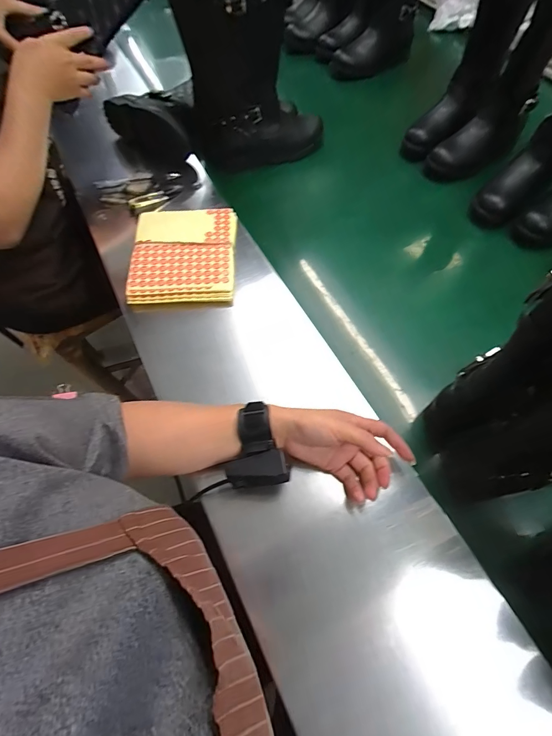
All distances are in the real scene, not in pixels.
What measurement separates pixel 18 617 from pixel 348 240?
1.039 metres

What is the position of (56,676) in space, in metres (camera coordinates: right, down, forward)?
(-0.100, 0.141, 0.165)

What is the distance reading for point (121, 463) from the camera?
0.400m

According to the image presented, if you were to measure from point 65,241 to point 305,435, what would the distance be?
24.93 inches

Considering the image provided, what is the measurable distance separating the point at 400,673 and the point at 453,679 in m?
0.093

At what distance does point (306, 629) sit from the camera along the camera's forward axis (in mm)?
754

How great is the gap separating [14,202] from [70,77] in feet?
0.837

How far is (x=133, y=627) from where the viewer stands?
20.5 centimetres

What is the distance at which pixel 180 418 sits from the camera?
41.0 centimetres

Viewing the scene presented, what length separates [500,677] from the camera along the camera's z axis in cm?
54.2

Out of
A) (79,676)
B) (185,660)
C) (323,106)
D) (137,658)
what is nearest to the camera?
(79,676)

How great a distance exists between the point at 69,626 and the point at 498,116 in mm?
919

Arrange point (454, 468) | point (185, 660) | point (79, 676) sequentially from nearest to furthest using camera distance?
1. point (79, 676)
2. point (185, 660)
3. point (454, 468)

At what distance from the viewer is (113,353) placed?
1.359 m

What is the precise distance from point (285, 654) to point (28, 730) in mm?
735

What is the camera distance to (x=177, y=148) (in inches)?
28.57

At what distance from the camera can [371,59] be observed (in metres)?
0.918

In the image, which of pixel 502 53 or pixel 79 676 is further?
pixel 502 53

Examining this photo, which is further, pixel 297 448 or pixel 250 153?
pixel 250 153

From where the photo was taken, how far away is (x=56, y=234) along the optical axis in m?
0.699

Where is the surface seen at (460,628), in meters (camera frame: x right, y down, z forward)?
(0.317, 0.446, 0.618)

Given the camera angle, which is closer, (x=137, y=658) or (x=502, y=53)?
(x=137, y=658)

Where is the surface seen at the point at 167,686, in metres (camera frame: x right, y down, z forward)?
(-0.062, 0.182, 0.207)
